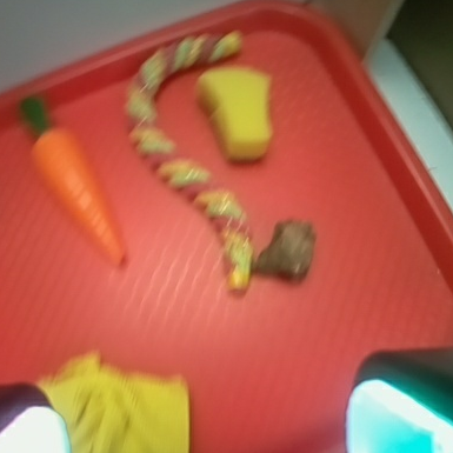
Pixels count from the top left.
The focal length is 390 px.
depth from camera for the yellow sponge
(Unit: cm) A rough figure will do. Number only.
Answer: 24
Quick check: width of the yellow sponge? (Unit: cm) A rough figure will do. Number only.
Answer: 4
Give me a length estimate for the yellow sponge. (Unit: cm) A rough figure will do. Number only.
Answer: 6
